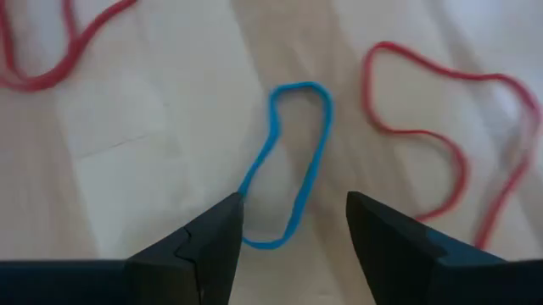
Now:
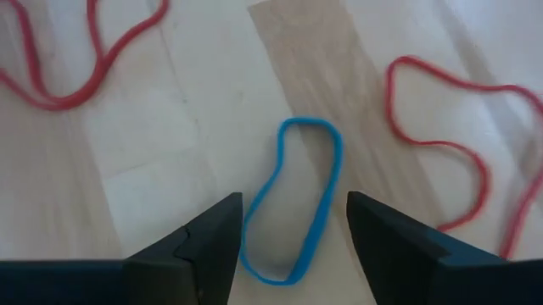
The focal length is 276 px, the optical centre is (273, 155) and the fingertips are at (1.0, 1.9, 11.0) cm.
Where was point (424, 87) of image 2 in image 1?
[405, 75]
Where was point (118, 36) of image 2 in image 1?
[92, 17]
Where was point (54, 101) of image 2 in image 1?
[27, 80]
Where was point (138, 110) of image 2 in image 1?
[111, 92]
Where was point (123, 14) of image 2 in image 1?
out of view
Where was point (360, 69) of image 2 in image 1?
[339, 56]
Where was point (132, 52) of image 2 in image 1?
[106, 33]
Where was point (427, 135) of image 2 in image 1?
[406, 124]
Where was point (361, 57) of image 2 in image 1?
[341, 43]
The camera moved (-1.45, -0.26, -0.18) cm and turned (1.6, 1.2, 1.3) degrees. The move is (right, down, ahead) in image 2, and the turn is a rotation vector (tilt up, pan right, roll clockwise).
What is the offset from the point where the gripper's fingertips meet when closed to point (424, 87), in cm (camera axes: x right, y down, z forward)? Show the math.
In image 1: (405, 75)
Lens distortion: small
With the camera's turn undone = (405, 75) rotated by (-1.6, -1.2, -1.3) degrees = (395, 81)
Shift in x = 395 - 424 = -29 px
Pixels from centre = 395 - 273 = 122 px
Depth = (focal length * move right - pixels from centre * move ahead) / shift = (276 * (-1.45) - 122 * (-0.18)) / (-29) = (-400.2 - (-21.96)) / (-29) = -378.24 / (-29) = 13.0 cm
Right of the camera = (x - centre x) * depth / focal length = (424 - 273) * 13.0 / 276 = 7.1 cm
Down from the camera = (y - centre y) * depth / focal length = (87 - 155) * 13.0 / 276 = -3.2 cm
Offset = (right, down, depth) - fingertips = (7.1, -3.2, 13.0) - (1.0, 1.9, 11.0) = (6.1, -5.1, 2.0) cm
If I closed now, would that point be between the fingertips? no
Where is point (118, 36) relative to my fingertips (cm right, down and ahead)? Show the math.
In image 1: (92, 17)
Lens distortion: small
With the camera's turn undone = (92, 17) rotated by (-1.6, -1.2, -1.3) degrees = (83, 29)
Shift in x = 83 - 118 = -35 px
Pixels from centre = 83 - 273 = -190 px
Depth = (focal length * move right - pixels from centre * move ahead) / shift = (276 * (-1.45) - (-190) * (-0.18)) / (-35) = (-400.2 - 34.2) / (-35) = -434.4 / (-35) = 12.4 cm
Right of the camera = (x - centre x) * depth / focal length = (118 - 273) * 12.4 / 276 = -7.0 cm
Down from the camera = (y - centre y) * depth / focal length = (36 - 155) * 12.4 / 276 = -5.3 cm
Offset = (right, down, depth) - fingertips = (-7.0, -5.3, 12.4) - (1.0, 1.9, 11.0) = (-8.0, -7.2, 1.4) cm
If I closed now, would that point be between the fingertips? no
